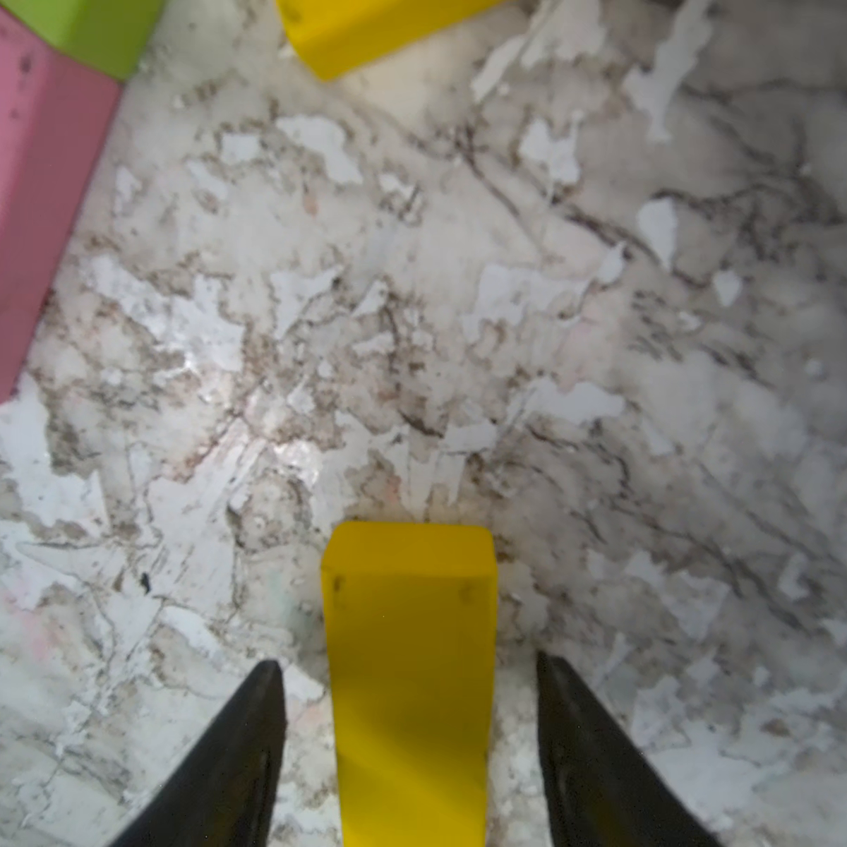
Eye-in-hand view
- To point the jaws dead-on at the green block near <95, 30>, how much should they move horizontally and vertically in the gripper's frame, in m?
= left by 0.041 / up by 0.103
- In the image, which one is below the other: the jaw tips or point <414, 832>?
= Point <414, 832>.
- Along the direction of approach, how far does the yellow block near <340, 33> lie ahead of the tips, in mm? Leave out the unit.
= 9
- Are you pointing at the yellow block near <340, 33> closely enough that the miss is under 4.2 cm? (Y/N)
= N.
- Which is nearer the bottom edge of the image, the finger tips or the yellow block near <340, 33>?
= The finger tips.
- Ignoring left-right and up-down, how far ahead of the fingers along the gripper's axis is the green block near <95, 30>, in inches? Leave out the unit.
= 0.6
